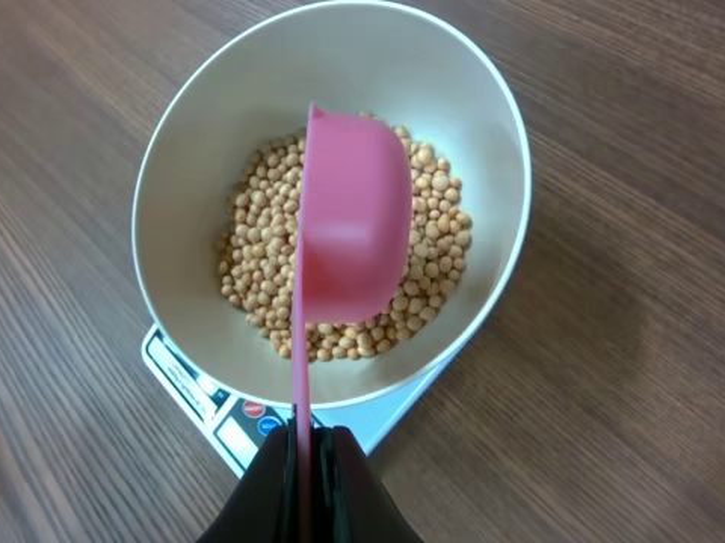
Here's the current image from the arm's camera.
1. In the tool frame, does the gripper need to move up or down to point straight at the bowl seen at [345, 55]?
In the gripper's own frame, pointing straight at the bowl seen at [345, 55] requires the gripper to move up.
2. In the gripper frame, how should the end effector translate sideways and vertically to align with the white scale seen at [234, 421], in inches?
It's 1.8 in left and 4.9 in down in the gripper's frame.
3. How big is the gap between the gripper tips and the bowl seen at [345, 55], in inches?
It measures 7.2 in.
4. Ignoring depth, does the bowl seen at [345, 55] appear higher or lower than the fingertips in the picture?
In the picture, the bowl seen at [345, 55] appears higher than the fingertips.
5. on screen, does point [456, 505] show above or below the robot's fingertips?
Point [456, 505] appears below the robot's fingertips in the photo.
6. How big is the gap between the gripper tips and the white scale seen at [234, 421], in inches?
It measures 7.8 in.
